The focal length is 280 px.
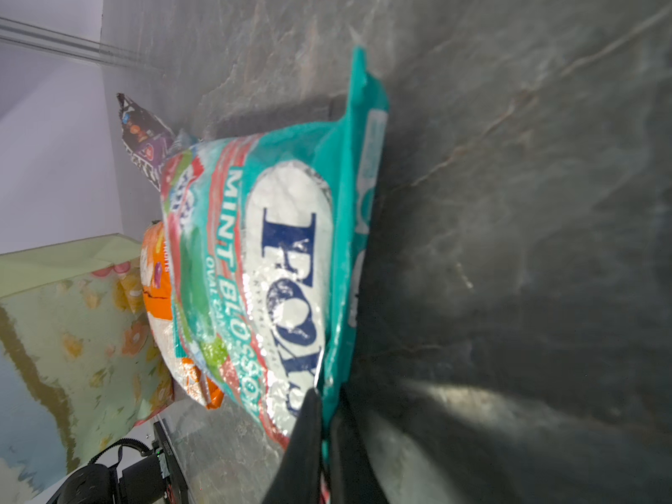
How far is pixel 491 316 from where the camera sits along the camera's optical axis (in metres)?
0.068

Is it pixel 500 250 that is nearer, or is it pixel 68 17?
pixel 500 250

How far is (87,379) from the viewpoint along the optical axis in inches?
10.42

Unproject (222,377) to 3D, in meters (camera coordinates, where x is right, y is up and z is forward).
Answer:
(-0.043, -0.044, 0.105)

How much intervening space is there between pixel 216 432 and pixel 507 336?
272mm

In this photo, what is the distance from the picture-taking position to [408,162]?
0.077 m

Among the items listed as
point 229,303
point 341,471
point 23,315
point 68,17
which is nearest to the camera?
point 341,471

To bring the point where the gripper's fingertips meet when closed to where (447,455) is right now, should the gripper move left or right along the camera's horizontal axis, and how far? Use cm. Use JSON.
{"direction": "right", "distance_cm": 3.5}

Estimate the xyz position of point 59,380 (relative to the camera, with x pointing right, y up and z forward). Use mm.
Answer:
(-251, -108, 245)

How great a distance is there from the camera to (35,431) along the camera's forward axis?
233 mm

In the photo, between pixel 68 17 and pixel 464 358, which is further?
pixel 68 17

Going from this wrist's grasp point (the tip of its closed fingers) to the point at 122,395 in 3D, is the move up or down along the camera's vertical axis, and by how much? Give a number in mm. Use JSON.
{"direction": "down", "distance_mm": 98}

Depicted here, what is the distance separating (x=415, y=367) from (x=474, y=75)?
0.071 m

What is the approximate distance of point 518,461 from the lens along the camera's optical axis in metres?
0.068

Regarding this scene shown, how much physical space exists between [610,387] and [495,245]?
0.030 meters

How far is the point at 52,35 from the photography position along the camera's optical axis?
561 mm

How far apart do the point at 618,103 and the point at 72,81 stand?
90.1 cm

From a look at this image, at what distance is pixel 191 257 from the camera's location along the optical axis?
107 millimetres

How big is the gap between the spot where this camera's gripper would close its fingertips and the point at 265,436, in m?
0.102

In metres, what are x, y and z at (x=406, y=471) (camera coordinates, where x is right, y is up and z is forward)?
(0.022, -0.064, 0.092)

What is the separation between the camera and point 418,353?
0.082 metres

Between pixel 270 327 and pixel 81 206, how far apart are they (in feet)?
2.533

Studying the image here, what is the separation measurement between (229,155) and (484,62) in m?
0.079

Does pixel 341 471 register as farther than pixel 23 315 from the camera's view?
No

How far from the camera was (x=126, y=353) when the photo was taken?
0.297 meters

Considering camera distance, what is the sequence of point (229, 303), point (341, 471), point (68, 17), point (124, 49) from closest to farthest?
point (341, 471) < point (229, 303) < point (124, 49) < point (68, 17)

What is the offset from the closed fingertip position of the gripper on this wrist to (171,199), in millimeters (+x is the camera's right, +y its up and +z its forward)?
(-69, 71, 26)
